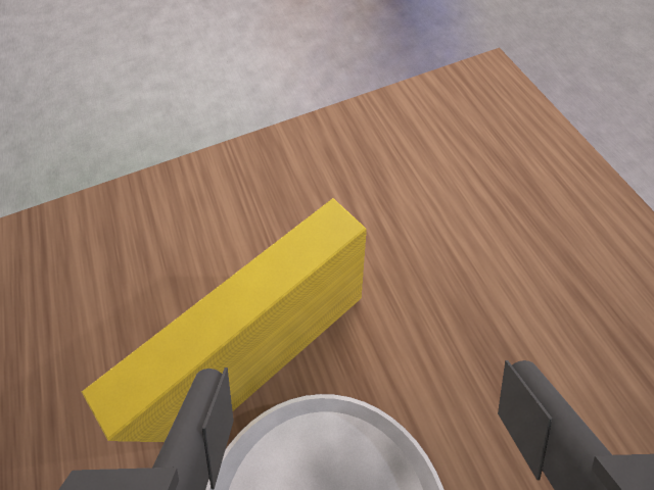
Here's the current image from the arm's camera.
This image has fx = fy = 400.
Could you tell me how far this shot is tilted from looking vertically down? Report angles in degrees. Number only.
27

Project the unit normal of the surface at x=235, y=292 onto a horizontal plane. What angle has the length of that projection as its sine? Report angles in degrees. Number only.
0

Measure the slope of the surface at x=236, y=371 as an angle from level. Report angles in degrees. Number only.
90

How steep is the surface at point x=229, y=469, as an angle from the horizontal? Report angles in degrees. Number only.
70

